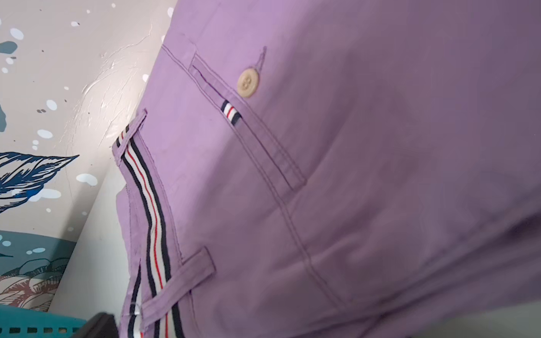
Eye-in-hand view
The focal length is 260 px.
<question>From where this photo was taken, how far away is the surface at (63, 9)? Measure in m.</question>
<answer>approx. 0.26 m</answer>
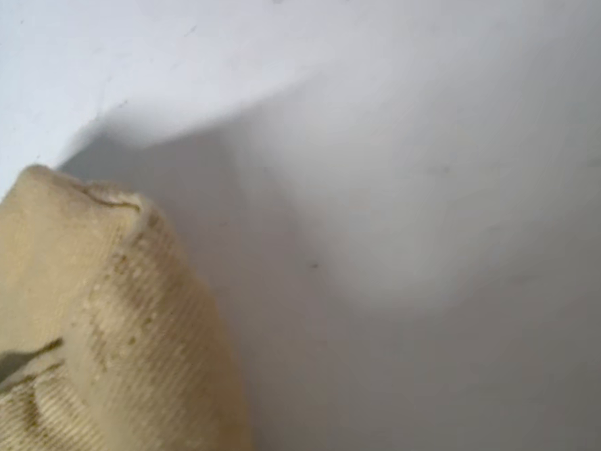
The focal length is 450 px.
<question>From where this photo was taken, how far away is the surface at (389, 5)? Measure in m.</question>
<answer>approx. 0.09 m</answer>
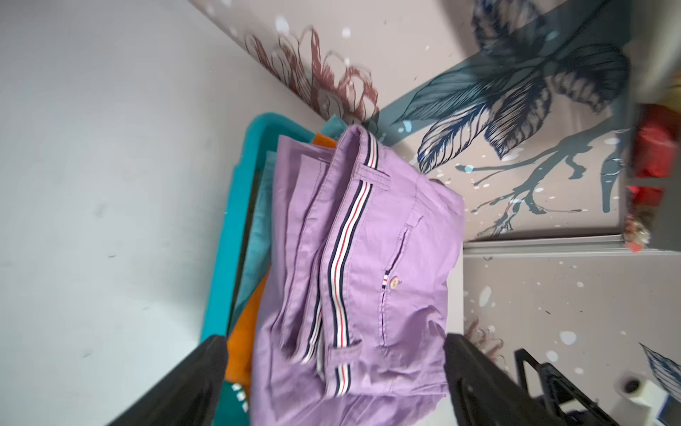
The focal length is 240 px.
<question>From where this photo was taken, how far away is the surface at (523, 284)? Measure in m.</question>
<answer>approx. 0.72 m</answer>
